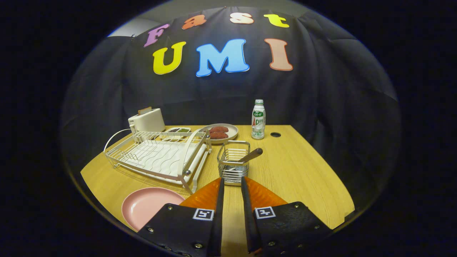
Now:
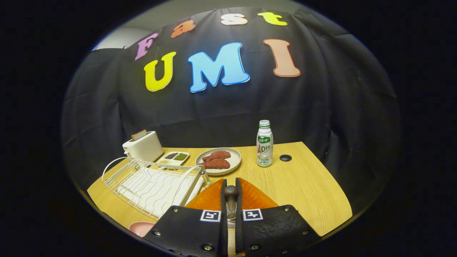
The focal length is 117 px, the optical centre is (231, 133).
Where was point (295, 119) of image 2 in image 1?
[285, 105]
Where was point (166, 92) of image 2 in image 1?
[173, 75]
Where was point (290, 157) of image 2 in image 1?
[279, 135]
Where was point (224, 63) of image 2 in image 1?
[228, 55]
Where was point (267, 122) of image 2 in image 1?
[261, 100]
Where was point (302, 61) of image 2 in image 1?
[296, 59]
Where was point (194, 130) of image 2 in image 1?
[196, 110]
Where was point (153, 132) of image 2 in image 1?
[158, 109]
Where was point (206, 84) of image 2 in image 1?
[211, 70]
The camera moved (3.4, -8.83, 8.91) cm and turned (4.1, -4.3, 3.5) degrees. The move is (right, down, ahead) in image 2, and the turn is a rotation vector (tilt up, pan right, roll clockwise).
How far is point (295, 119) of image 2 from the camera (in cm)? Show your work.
Match in image 1: (285, 105)
Lens distortion: too large to triangulate
Depth by eye ≈ 55.9 cm
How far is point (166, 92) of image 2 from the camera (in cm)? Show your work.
Match in image 1: (173, 75)
Lens distortion: too large to triangulate
Depth by eye ≈ 59.7 cm
